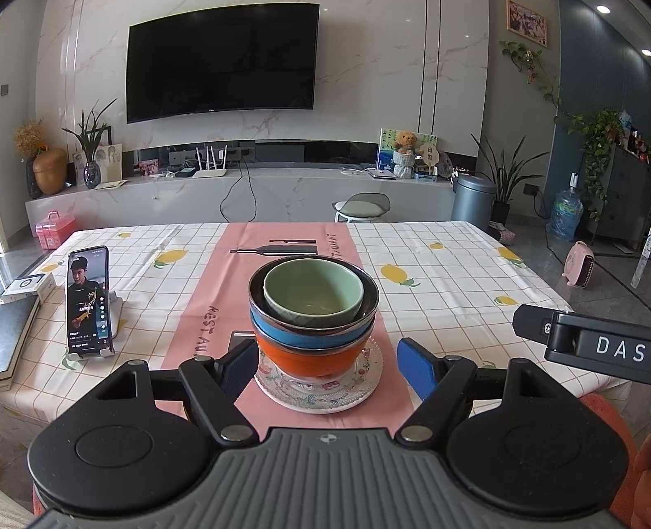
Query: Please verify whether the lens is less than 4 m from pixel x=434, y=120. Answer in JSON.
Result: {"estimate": true}
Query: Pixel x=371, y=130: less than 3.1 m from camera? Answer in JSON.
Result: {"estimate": true}
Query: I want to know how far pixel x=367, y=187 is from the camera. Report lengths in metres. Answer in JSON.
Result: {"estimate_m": 1.66}
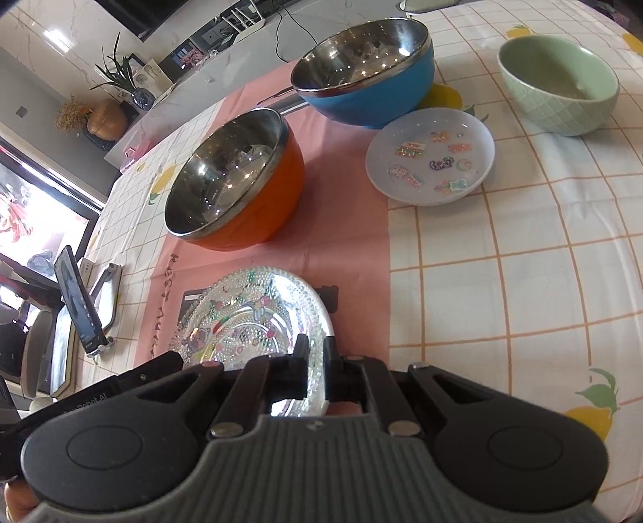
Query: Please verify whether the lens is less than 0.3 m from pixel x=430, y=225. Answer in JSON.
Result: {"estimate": true}
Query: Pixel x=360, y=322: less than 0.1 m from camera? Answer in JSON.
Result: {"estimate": false}
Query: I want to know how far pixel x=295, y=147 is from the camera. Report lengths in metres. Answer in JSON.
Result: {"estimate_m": 0.20}
